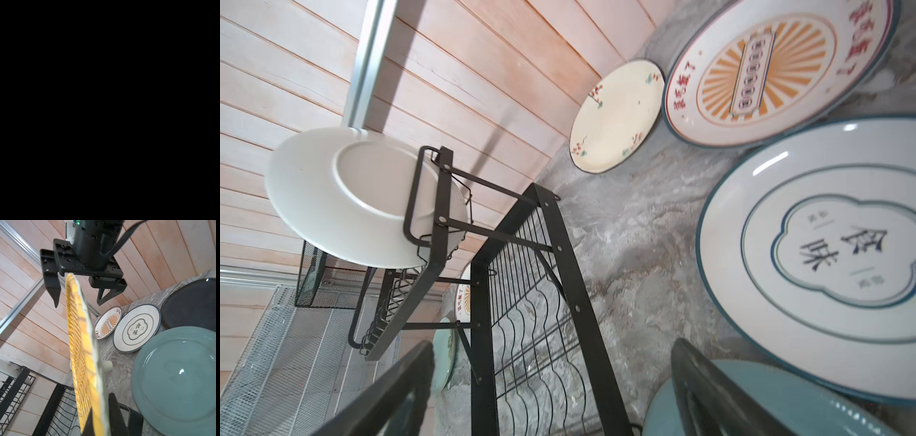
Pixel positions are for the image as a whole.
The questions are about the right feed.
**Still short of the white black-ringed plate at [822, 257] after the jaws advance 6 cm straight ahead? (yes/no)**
Yes

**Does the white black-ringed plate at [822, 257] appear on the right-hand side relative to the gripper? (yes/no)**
Yes

